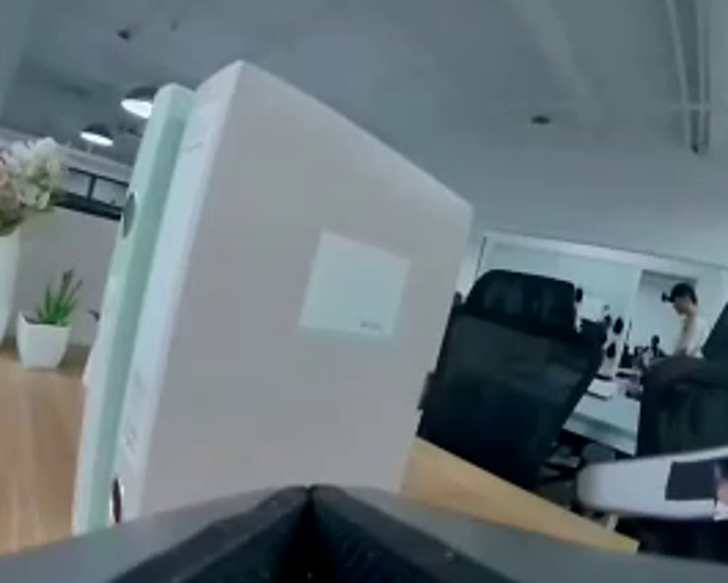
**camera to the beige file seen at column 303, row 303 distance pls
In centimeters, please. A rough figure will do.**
22 cm

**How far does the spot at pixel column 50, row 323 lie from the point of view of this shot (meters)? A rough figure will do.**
0.49 m

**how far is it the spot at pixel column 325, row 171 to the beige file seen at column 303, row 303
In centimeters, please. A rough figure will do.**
7 cm

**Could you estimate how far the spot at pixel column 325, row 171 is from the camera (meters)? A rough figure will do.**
0.21 m

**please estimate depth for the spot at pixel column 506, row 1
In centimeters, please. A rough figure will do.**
307 cm

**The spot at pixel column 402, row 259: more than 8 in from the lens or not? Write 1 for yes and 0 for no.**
1

